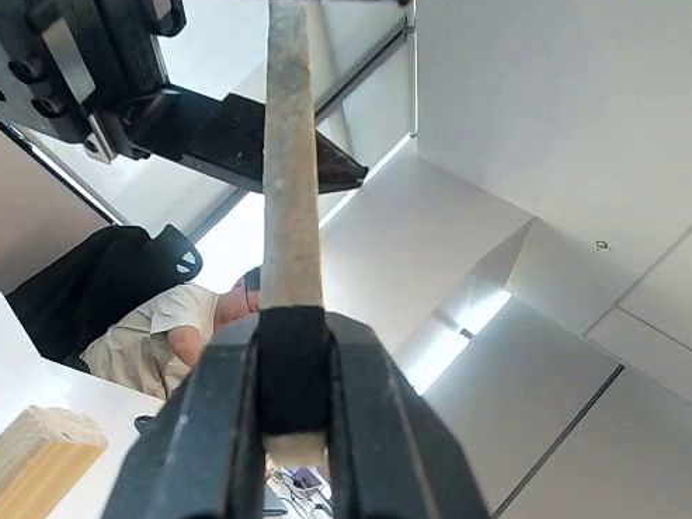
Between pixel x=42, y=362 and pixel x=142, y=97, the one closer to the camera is pixel x=142, y=97.
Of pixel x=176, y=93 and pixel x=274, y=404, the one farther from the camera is pixel x=176, y=93.
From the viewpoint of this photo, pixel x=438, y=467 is 0.057 m away.
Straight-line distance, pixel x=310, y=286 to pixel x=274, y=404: 0.026 m.
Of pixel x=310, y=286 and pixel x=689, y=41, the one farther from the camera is pixel x=689, y=41.
